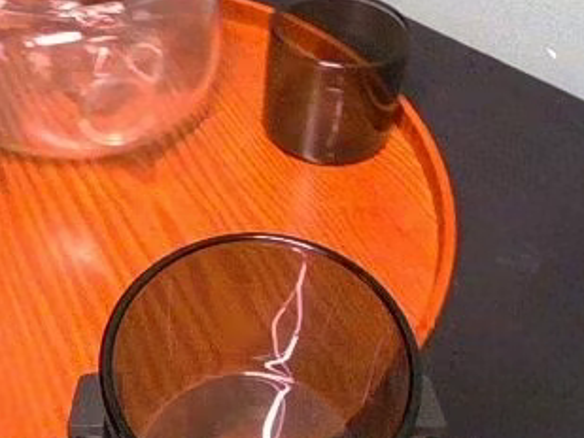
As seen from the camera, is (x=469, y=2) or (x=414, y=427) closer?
(x=414, y=427)

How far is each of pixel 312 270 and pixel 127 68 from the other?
166mm

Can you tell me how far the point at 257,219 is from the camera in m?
0.332

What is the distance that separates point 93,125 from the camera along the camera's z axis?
12.60 inches

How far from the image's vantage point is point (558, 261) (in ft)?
1.103

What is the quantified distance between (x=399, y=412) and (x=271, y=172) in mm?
196

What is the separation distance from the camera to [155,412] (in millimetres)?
191

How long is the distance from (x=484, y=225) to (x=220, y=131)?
13.5 centimetres

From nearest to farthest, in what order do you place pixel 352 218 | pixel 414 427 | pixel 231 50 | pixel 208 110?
pixel 414 427 < pixel 352 218 < pixel 208 110 < pixel 231 50

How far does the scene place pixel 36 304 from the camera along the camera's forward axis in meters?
0.287

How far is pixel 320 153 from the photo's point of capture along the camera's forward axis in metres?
0.356

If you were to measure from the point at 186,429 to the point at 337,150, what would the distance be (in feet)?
0.624

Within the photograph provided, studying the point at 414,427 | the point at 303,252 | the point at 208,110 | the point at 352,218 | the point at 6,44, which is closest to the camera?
the point at 414,427

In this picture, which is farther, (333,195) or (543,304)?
(333,195)

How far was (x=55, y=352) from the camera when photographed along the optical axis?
10.73 inches

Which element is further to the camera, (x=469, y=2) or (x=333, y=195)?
(x=469, y=2)

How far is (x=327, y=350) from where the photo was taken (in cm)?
19.7

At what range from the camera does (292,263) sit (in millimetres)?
190

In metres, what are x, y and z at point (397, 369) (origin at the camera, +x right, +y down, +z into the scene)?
(0.024, 0.035, 0.178)

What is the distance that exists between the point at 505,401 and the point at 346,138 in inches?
5.32

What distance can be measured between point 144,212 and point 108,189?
0.022 m

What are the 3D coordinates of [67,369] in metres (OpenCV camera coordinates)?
(-0.082, 0.055, 0.269)

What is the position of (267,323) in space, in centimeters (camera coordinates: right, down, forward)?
(-0.7, 2.8, 20.0)
